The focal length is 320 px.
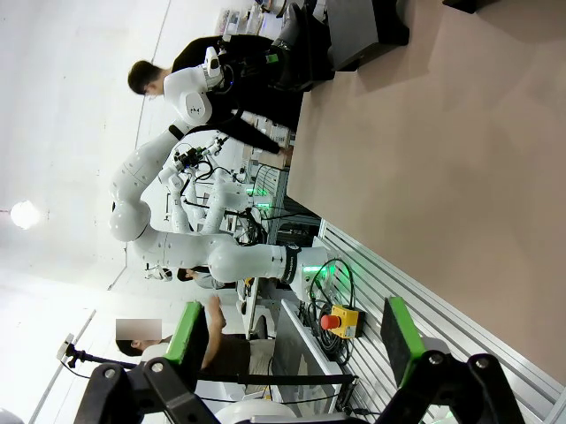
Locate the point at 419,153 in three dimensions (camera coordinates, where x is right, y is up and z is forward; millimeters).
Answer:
(202, 98, 440)

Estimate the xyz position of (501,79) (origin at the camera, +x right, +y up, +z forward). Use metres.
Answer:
(0.249, 0.160, 0.280)

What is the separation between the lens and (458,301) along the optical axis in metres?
0.325

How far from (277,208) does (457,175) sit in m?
1.740

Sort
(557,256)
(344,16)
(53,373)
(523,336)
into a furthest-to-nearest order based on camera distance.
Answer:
1. (53,373)
2. (344,16)
3. (523,336)
4. (557,256)

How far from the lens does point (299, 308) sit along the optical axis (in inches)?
46.21

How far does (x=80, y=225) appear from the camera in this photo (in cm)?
413.8

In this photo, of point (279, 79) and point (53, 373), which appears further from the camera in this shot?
point (53, 373)

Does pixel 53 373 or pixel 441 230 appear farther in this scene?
pixel 53 373

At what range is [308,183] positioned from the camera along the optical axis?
956 mm

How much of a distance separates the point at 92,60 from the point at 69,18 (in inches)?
38.52

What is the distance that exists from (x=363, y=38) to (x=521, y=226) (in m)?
0.436

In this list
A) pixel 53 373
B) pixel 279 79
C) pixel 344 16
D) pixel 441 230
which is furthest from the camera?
pixel 53 373

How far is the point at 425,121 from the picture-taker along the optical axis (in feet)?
1.406

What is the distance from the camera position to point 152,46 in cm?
423.3

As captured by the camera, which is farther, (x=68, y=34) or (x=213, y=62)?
(x=68, y=34)

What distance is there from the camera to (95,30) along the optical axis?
3.773 metres

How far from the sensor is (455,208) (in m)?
0.355

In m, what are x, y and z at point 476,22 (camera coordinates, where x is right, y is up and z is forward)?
(0.255, 0.261, 0.310)

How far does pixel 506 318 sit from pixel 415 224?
20.4 cm

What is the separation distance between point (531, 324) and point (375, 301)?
0.545 m

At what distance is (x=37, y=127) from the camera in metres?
3.669

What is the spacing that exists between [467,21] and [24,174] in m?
5.384
